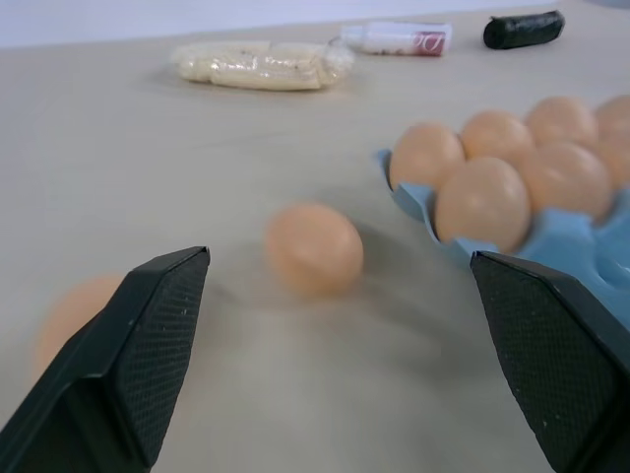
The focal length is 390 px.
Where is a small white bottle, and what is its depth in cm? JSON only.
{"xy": [398, 38], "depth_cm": 49.4}
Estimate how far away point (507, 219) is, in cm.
16.0
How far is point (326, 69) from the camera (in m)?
0.38
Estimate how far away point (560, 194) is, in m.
0.16
